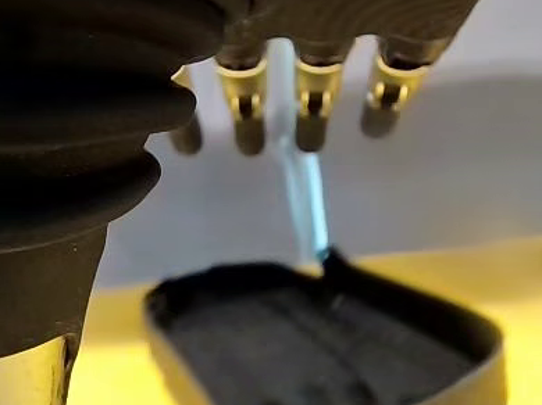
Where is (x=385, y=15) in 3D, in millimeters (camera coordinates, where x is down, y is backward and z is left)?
(-41, -93, -25)

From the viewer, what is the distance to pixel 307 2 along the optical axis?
85mm

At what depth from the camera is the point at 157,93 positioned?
0.199ft

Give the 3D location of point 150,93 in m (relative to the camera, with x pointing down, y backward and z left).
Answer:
(-0.016, -0.059, 0.017)

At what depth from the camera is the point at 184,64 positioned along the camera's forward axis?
2.64 inches

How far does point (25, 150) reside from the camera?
4.9 centimetres

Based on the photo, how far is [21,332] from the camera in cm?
6.4

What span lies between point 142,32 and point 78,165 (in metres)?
0.02

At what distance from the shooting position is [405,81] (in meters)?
0.15

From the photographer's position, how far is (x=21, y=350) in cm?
6.6

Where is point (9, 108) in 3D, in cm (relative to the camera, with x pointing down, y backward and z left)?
(-1.0, -4.5, 2.8)

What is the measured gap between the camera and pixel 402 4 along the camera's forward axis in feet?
0.29

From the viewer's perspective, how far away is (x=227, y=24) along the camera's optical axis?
0.227 ft

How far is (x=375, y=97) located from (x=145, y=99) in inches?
5.24

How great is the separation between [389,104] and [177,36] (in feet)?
0.43

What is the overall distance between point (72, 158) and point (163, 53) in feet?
0.06
